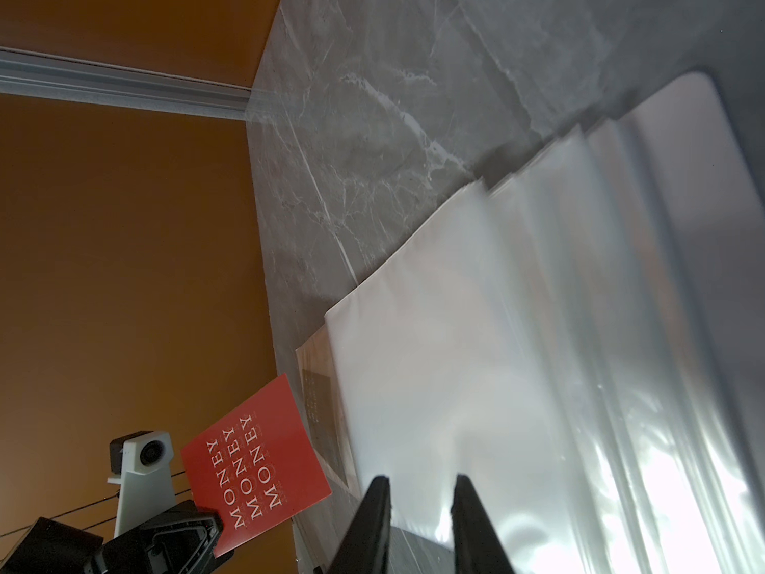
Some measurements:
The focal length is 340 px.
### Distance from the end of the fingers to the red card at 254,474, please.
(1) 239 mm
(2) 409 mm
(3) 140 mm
(1) 239 mm

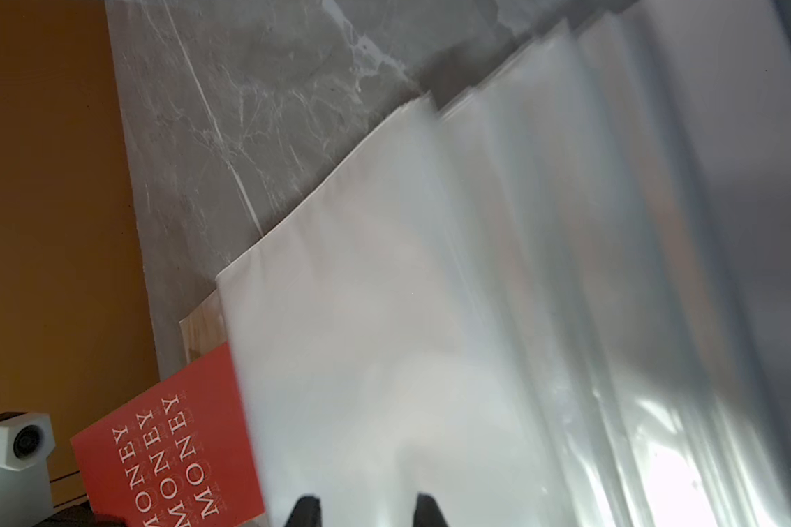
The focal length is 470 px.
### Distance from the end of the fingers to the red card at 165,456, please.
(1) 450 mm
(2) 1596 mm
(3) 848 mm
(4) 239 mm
(4) 239 mm

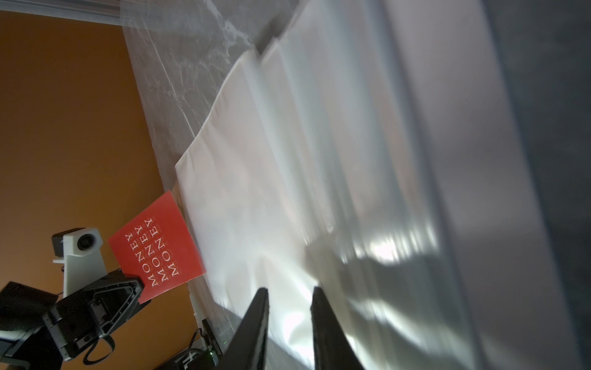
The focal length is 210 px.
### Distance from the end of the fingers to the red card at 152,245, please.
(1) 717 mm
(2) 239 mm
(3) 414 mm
(2) 239 mm

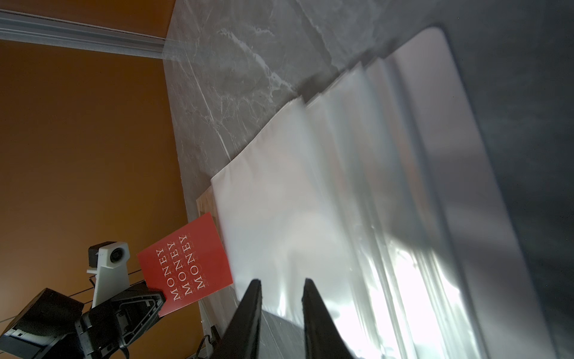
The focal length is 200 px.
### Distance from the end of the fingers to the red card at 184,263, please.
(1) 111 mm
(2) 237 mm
(2) 237 mm

